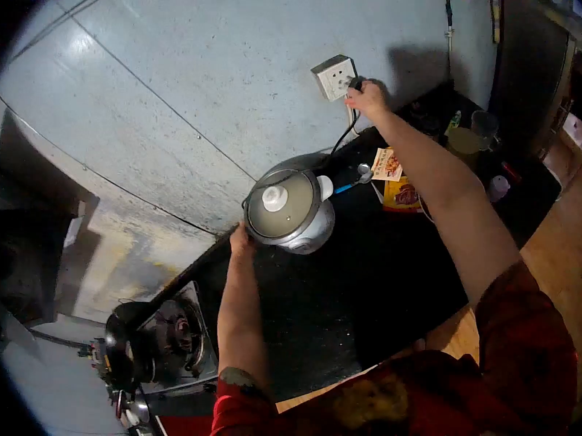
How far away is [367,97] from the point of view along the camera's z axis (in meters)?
0.345

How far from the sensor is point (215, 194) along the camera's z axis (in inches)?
23.52

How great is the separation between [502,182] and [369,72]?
44.1cm

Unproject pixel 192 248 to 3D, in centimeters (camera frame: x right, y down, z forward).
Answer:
(-34.6, 10.6, 73.0)

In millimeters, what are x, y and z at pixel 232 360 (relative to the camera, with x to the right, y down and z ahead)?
(-87, 201, 265)

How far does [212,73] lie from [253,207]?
0.327 meters

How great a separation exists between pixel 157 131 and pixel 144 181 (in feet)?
0.446

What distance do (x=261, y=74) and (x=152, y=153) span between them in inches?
11.38

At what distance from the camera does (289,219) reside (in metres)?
0.485

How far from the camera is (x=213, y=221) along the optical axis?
676 mm

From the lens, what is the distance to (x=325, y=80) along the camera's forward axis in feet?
1.355

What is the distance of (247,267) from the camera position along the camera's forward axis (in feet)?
1.479

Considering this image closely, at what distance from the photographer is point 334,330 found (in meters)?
0.514

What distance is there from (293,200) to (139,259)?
0.577 meters

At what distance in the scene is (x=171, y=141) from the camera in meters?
0.420

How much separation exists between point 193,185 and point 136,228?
0.743 feet

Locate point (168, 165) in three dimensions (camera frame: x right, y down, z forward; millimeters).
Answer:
(-291, -120, 462)

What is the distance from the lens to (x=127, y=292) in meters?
0.705
